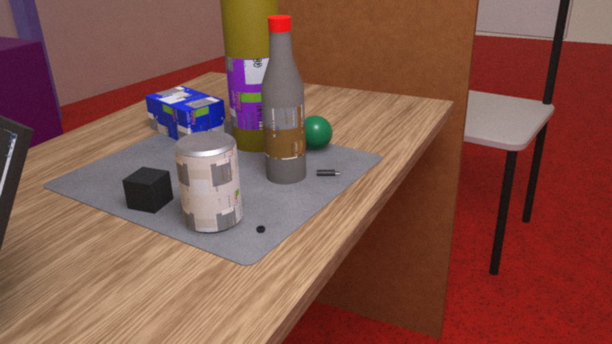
the plug located at column 327, row 173 z-depth (cm):
79.2
real distance point column 24, row 199 to the ball located at column 317, row 132 (cm):
43.7
deeper of the box located at column 185, row 112 and the bottle located at column 283, row 108:
box
the ball located at column 317, row 132 depth value (cm):
84.9
depth reading for point column 479, row 305 (cm):
158.6
more remote of point column 8, row 342 and point column 24, row 199:
point column 24, row 199
the bottle located at column 283, row 108 → the box located at column 185, row 112 length (cm):
23.3
more distant: point column 218, row 80 or point column 255, row 65:
point column 218, row 80
